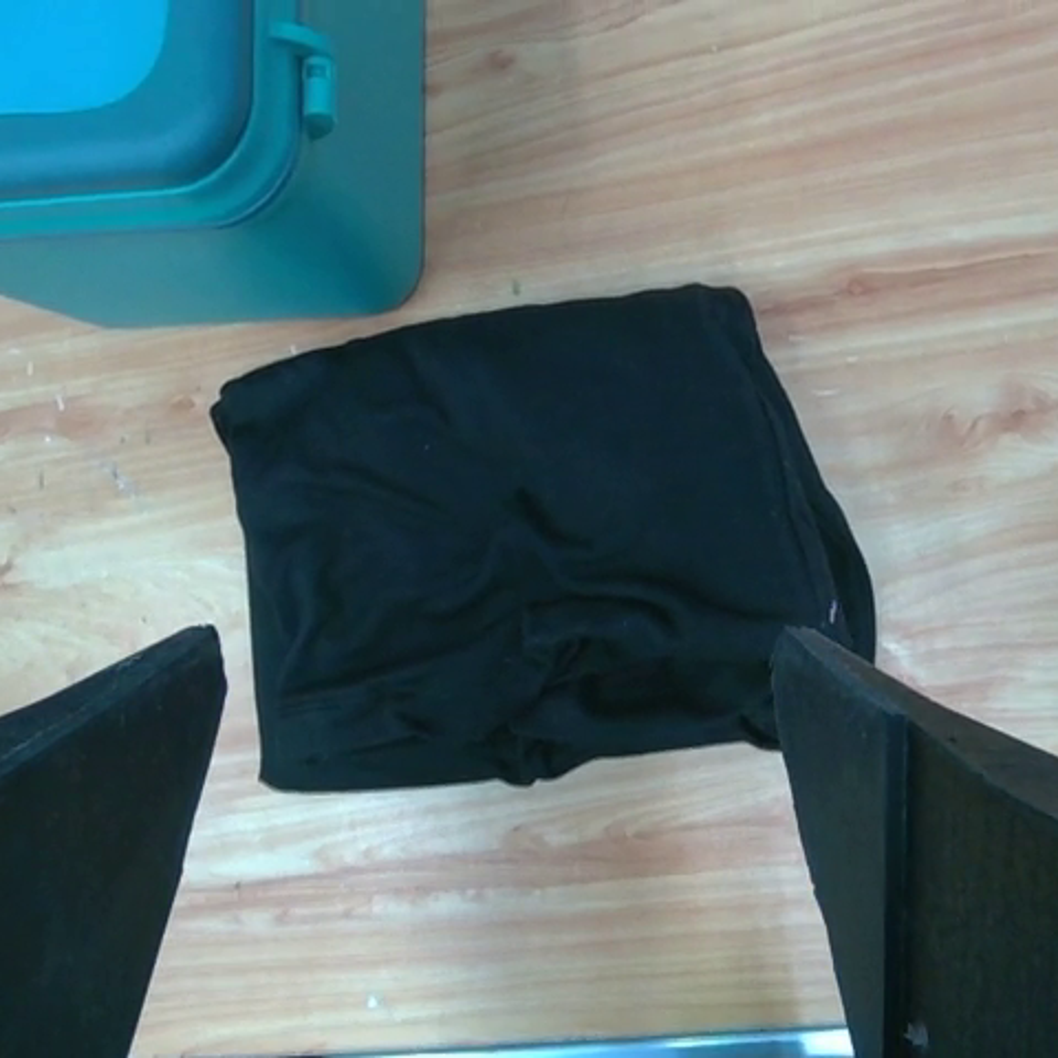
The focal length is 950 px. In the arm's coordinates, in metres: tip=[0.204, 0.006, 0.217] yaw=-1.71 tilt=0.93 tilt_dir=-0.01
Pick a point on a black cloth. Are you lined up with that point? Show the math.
Black cloth: pixel (545, 527)
Where the gripper would land if lowered vertically: (598, 613)
Offset right in the picture ~ -0.018 m
Offset up in the picture ~ 0.028 m
Picture right, in the arm's axes = (cos(yaw), sin(yaw)) = (cos(-1.71), sin(-1.71)) = (-0.139, -0.990)
Picture up, in the arm's axes = (-sin(yaw), cos(yaw)) = (0.990, -0.139)
Move = offset right * picture right + offset up * picture up = -0.018 * (-0.139, -0.990) + 0.028 * (0.990, -0.139) = (0.030, 0.014) m
Goal = tip + move = (0.204, 0.006) + (0.030, 0.014) = (0.234, 0.020) m
Length of the move = sqrt(0.030**2 + 0.014**2) = 0.033 m
Lined up (within 0.02 m)? 0.033 >= 0.02, so no
